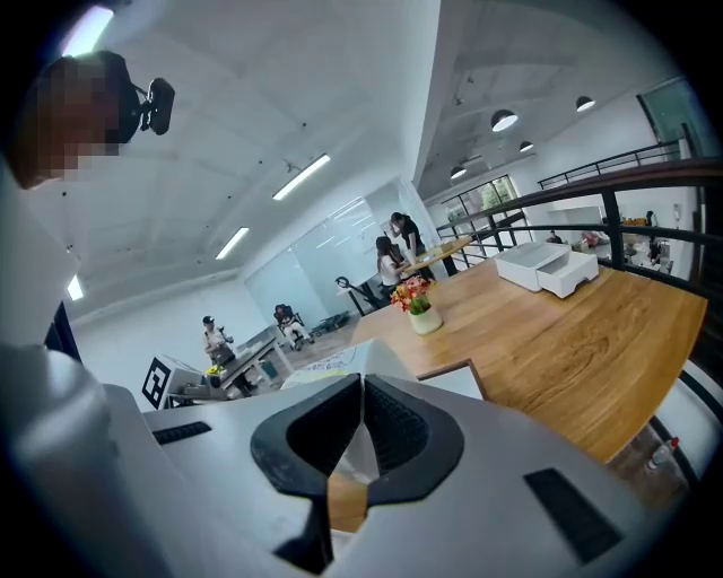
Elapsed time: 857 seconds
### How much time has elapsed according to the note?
857 seconds

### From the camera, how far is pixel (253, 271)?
Approximately 4.27 m.

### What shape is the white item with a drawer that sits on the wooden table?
It is a rectangular box shape.

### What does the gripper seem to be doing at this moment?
It seems to be held near a wooden table with its dark jaws together at the tips, but the exact task isn't clear.

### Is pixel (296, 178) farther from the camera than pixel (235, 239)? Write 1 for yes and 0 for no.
0

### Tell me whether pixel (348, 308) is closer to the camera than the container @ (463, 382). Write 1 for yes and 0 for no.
0

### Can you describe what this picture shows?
A wide-angle view past a gripper with dark jaws shows a bright indoor workspace with a wooden table holding flowers and a white drawer box, and several people in the background.

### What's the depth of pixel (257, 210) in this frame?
That's 3.51 m.

